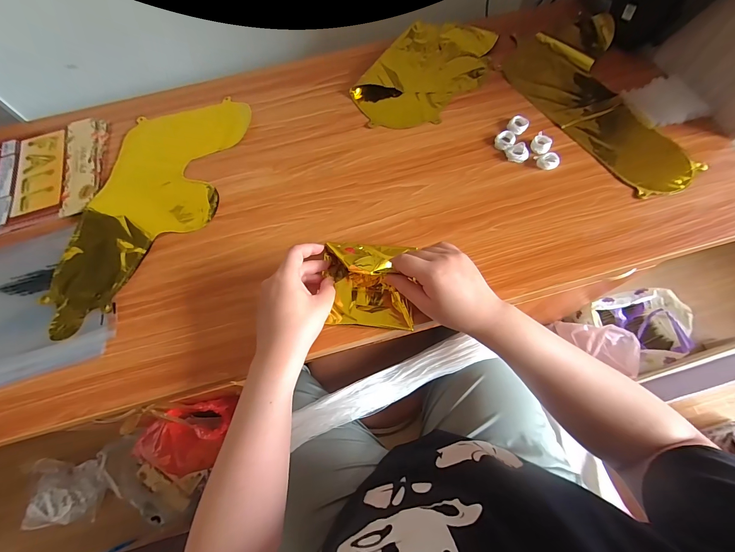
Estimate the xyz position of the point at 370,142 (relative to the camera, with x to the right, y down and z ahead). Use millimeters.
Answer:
(4, -215, 506)

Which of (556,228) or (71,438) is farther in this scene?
(71,438)

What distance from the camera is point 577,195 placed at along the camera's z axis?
44.7 centimetres

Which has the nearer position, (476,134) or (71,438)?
(476,134)

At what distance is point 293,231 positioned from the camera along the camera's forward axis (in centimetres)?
45.0

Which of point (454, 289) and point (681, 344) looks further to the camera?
point (681, 344)

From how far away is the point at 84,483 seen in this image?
89.9cm

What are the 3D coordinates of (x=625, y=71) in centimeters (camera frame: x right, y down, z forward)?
(42.3, -33.5, 51.5)

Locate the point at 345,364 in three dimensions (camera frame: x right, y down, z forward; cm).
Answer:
(-4.7, 18.8, 66.6)

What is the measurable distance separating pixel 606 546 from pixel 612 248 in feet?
1.129

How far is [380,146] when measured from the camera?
501mm

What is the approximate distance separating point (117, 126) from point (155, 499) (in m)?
1.019

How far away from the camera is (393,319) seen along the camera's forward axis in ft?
1.292

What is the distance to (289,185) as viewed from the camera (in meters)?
0.480

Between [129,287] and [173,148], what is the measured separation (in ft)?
0.779

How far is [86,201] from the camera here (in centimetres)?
47.6

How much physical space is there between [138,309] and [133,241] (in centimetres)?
10.3

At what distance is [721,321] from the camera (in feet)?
3.730

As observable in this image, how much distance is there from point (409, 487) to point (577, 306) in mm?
798

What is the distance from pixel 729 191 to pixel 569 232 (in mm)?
220

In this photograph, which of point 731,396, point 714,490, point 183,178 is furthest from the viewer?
point 731,396

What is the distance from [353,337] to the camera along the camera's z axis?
388 millimetres

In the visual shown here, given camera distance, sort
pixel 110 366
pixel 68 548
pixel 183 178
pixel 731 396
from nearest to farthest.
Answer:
pixel 110 366
pixel 183 178
pixel 731 396
pixel 68 548
